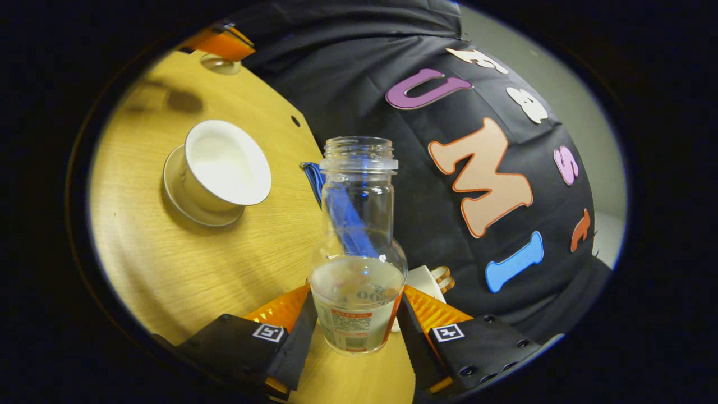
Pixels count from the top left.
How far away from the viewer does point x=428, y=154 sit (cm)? ~52.2 centimeters
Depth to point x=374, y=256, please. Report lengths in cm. ~8.4 centimeters
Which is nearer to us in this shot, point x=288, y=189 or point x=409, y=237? point x=288, y=189
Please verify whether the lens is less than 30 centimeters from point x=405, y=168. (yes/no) no
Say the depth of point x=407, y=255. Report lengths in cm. ~53.8 centimeters
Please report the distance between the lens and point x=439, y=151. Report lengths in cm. ~50.9 centimeters
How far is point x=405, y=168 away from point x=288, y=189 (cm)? ~36.8 centimeters
